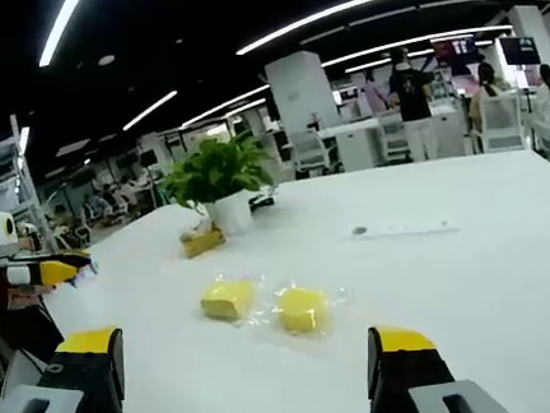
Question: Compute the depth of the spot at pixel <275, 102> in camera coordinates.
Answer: 541 cm

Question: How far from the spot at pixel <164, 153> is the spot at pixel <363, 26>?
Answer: 502 cm

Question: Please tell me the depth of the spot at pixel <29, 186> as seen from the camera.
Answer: 147 cm

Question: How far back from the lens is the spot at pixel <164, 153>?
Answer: 532 cm

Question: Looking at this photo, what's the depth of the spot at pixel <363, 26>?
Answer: 442 cm

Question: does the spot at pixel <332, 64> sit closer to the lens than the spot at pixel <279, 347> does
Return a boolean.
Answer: False

